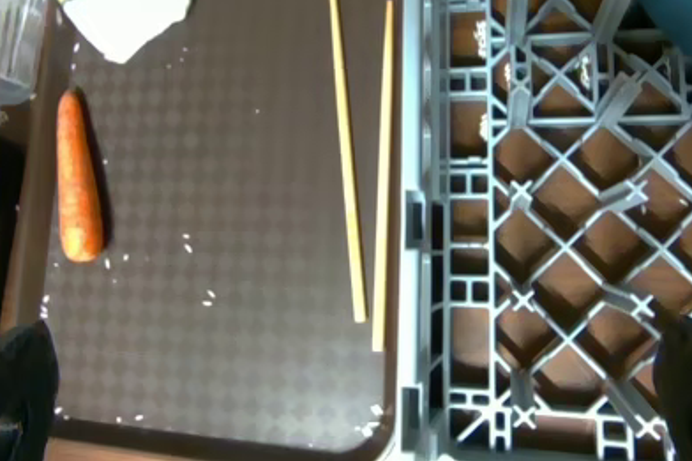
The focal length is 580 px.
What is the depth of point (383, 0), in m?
0.409
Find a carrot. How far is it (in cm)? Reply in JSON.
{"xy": [80, 211], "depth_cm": 41.8}
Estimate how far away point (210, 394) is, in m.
0.395
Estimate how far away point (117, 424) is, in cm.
40.8
